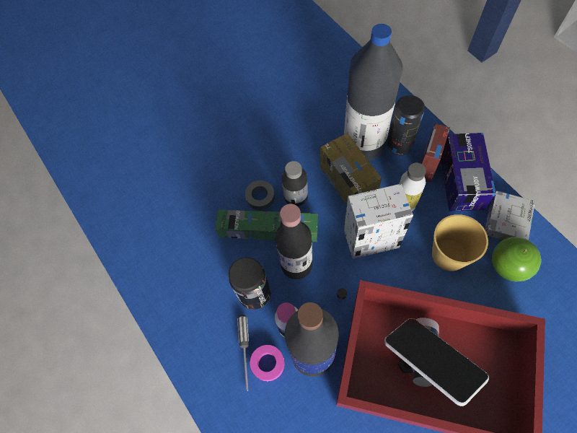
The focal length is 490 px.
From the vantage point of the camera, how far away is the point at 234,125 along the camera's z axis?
3.492 feet

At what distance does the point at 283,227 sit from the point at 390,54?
322 mm

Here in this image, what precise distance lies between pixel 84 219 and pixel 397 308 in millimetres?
639

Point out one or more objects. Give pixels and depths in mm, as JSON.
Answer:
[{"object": "box", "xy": [257, 224], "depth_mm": 915}, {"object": "phone", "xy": [437, 361], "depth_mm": 756}, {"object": "bottle", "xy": [293, 243], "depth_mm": 769}]

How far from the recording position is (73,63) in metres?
1.164

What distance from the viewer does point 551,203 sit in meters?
1.763

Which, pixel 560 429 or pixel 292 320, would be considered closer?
pixel 292 320

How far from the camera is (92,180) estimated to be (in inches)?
40.43

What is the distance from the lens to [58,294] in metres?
1.725

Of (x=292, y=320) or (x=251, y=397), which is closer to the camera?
(x=292, y=320)

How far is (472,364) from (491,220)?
289 mm

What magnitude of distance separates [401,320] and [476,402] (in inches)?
6.88

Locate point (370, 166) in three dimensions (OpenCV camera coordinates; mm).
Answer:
(153, -94, 912)

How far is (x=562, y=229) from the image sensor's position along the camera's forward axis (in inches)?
67.71

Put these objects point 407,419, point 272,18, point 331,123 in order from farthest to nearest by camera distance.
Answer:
point 272,18
point 331,123
point 407,419

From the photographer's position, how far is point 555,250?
90.8 centimetres

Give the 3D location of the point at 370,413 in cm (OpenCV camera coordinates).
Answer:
(13.2, 31.7, 78.6)

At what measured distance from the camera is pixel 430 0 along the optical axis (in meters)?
2.200
